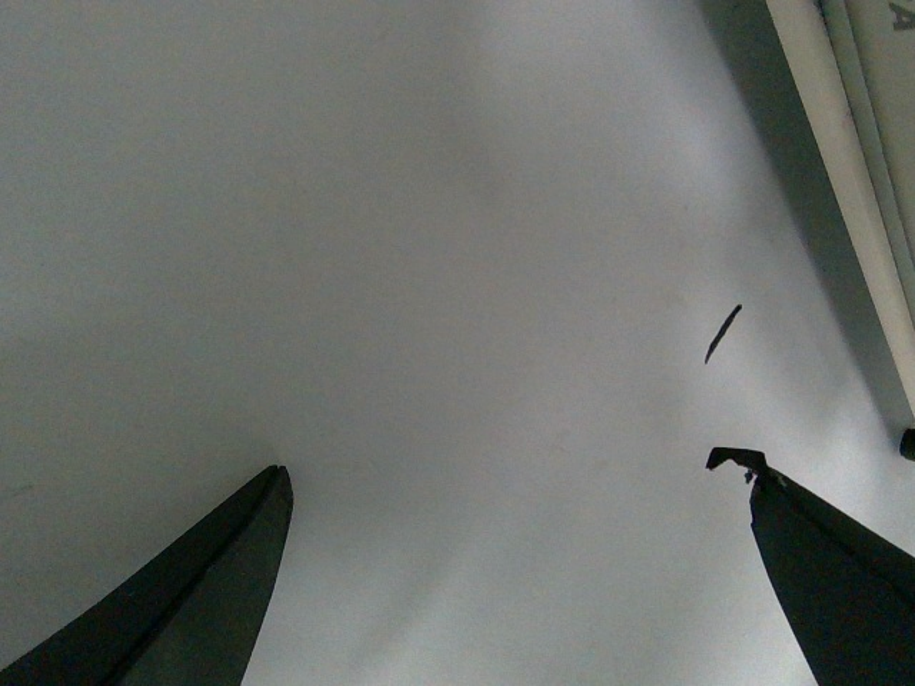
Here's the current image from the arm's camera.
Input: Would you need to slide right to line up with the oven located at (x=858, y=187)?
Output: yes
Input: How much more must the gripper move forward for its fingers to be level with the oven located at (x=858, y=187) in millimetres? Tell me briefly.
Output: 61 mm or so.
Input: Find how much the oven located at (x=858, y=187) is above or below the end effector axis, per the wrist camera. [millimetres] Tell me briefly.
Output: That's 35 mm up, gripper frame.
